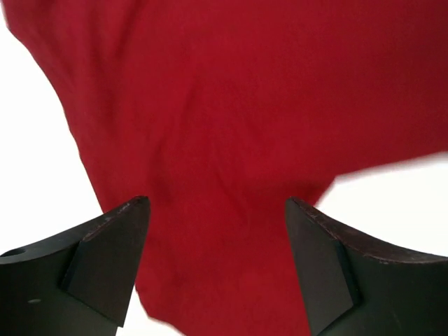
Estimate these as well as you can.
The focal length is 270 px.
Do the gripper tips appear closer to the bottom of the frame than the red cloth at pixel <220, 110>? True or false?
true
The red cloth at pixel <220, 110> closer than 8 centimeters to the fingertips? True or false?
false
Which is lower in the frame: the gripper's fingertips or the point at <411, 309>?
the point at <411, 309>
